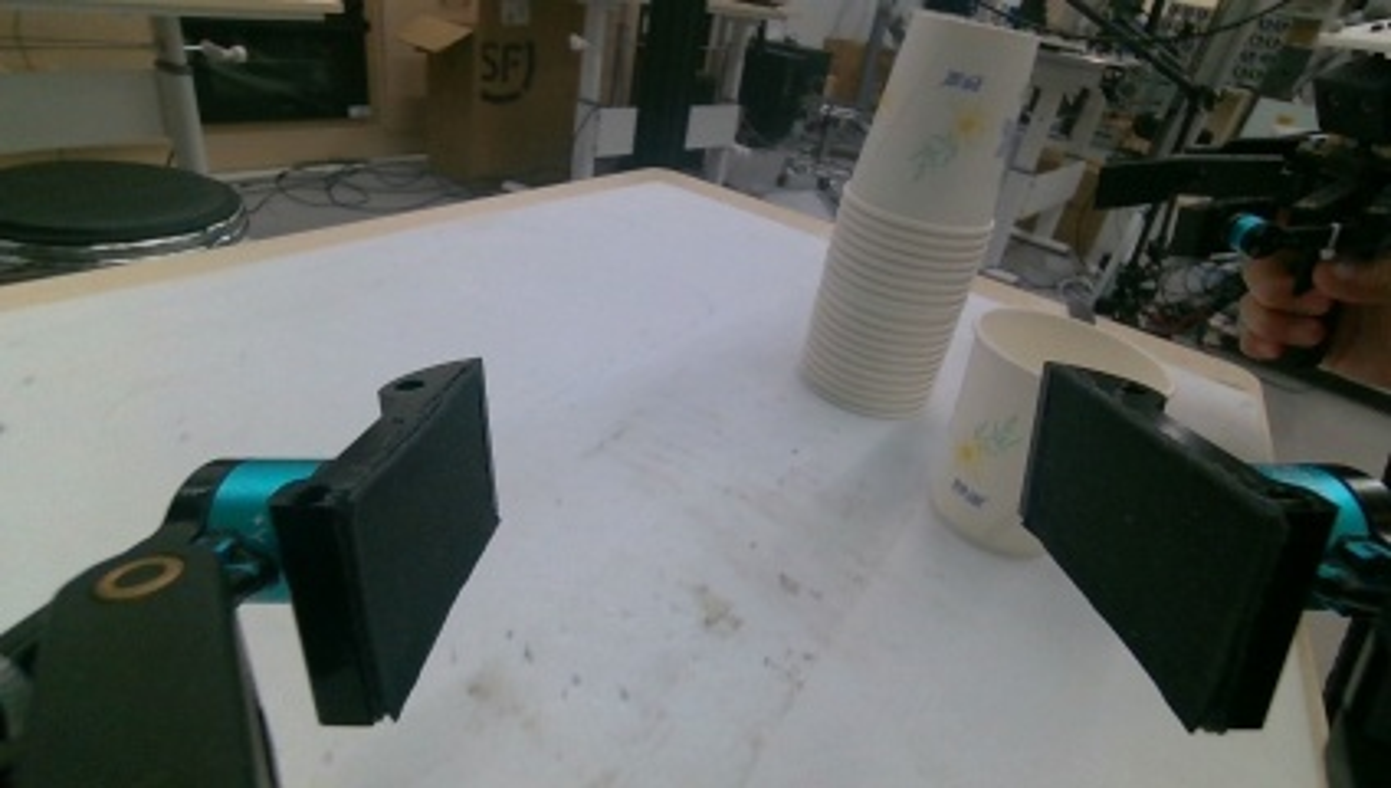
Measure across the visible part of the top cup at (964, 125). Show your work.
Physical size: about 5.8 cm
Edges: (880, 102), (1013, 139)
Size in the image = sqrt((1013 - 880)^2 + (139 - 102)^2) = 138 px
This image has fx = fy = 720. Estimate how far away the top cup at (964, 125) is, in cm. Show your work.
Distance = focal length * physical size / size in the image = 720 * 5.8 / 138 = 30.3 cm
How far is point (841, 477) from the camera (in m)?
0.31
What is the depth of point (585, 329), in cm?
38.9
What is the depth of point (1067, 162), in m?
2.90
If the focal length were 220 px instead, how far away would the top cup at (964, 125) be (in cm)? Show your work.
Distance = focal length * physical size / size in the image = 220 * 5.8 / 138 = 9.2 cm
